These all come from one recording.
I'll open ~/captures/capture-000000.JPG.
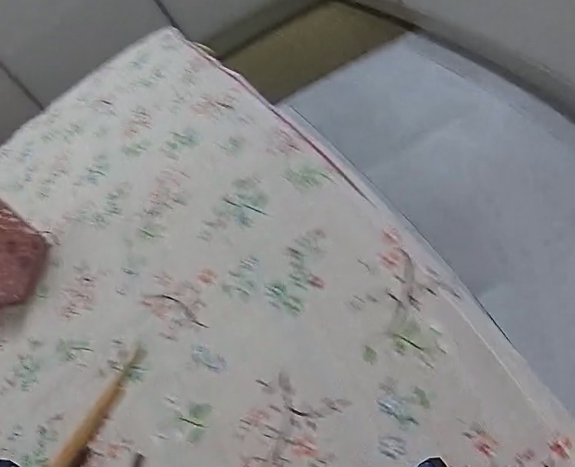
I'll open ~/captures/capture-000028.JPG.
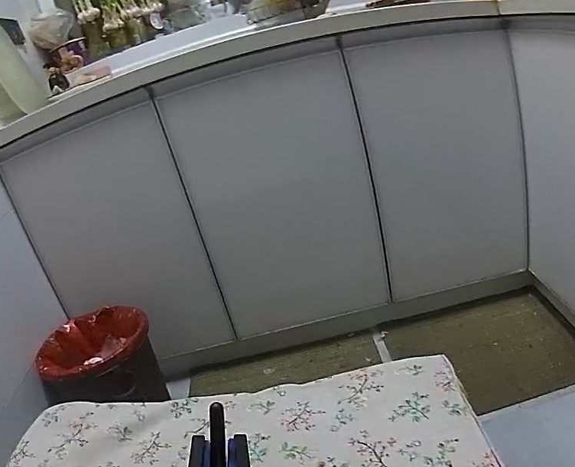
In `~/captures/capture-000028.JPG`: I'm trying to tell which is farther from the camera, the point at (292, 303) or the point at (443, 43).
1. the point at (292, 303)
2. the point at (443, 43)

1

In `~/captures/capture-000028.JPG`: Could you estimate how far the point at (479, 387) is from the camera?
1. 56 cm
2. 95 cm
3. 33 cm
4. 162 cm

2

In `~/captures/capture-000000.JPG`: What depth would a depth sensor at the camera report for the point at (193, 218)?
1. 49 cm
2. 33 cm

2

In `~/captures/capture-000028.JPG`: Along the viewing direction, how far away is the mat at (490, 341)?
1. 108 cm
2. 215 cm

1

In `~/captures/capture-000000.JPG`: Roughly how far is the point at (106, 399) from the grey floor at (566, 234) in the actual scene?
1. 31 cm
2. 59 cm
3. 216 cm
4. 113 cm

2

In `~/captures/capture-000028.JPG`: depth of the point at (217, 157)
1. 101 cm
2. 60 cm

1

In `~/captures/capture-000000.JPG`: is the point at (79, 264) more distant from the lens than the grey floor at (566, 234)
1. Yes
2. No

2

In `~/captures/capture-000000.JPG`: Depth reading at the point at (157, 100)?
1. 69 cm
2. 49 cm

2

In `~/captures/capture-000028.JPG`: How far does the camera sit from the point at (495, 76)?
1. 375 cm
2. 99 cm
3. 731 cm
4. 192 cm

2

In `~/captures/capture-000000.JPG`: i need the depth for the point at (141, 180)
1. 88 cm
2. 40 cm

2

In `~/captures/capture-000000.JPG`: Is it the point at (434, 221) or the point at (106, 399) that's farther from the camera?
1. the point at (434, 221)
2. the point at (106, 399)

1

